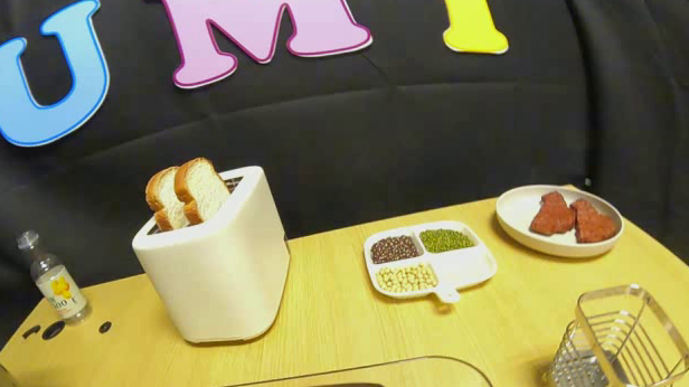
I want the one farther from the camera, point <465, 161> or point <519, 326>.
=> point <465, 161>
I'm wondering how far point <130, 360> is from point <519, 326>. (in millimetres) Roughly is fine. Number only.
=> 464
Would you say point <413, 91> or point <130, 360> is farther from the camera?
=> point <413, 91>
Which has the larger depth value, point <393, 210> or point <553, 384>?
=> point <393, 210>
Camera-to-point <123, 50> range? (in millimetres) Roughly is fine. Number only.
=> 516
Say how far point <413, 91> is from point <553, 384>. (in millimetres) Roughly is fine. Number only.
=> 594
